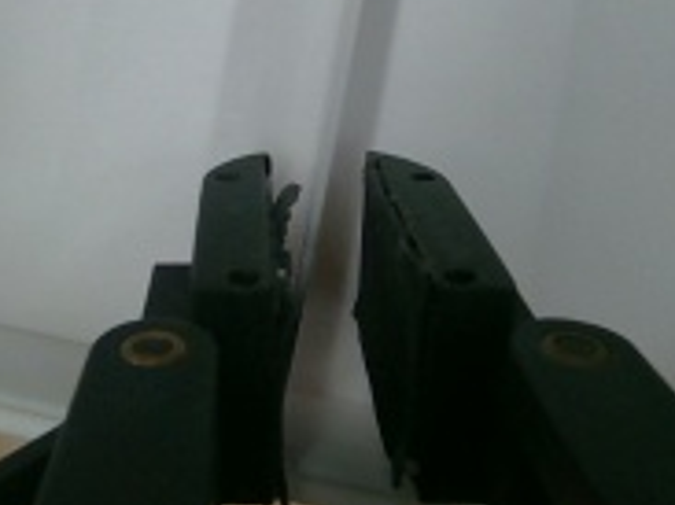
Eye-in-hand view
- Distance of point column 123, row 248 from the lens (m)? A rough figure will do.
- About 0.10 m.
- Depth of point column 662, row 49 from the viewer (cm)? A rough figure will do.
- Point column 662, row 49 sits about 12 cm away.
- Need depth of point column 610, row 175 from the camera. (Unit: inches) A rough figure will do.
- The depth is 4 in.
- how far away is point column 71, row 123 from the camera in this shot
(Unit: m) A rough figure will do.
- About 0.11 m from the camera.
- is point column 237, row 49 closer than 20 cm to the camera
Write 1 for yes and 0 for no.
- 1
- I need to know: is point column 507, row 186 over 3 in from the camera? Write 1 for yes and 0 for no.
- 1
